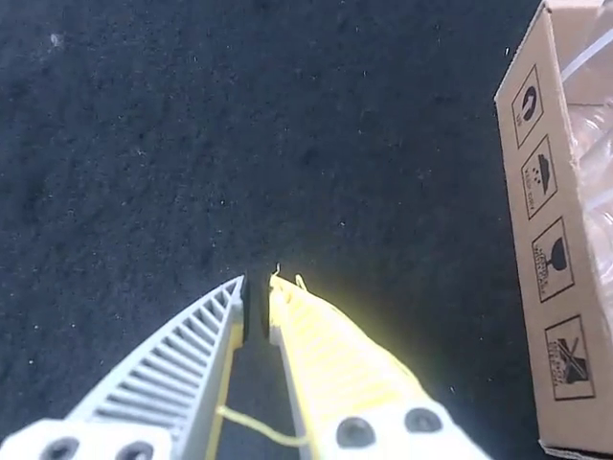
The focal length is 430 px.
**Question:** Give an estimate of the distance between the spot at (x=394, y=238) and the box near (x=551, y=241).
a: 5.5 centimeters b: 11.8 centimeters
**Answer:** a: 5.5 centimeters

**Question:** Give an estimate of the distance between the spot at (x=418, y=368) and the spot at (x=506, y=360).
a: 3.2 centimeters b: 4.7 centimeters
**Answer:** a: 3.2 centimeters

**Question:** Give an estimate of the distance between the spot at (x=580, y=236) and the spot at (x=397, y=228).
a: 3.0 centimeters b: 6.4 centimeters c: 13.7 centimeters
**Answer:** b: 6.4 centimeters

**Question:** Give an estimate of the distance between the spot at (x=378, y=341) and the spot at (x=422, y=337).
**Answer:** 1.6 centimeters.

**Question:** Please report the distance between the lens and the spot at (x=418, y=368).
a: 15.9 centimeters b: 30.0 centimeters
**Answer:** a: 15.9 centimeters

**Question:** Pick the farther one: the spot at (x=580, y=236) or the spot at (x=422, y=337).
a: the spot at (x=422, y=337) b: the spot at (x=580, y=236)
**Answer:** a: the spot at (x=422, y=337)

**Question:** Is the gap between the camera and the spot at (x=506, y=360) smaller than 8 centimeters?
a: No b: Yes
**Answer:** a: No

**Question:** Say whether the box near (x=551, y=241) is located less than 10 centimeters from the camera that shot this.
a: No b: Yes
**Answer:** a: No

